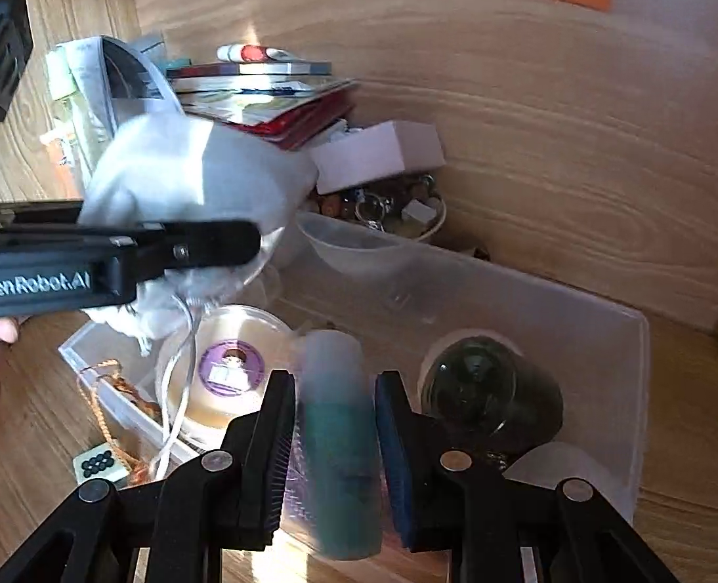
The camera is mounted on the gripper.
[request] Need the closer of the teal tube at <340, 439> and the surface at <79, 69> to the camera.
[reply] The teal tube at <340, 439> is closer.
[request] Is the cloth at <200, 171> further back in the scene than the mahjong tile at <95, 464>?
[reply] nope
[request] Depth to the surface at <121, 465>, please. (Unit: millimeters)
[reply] 181 mm from the camera.
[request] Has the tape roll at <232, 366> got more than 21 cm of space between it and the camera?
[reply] nope
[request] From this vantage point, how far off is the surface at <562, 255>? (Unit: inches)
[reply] Looks like 11.4 in.
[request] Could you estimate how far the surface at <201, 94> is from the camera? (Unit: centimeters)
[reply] Around 25.9 cm.
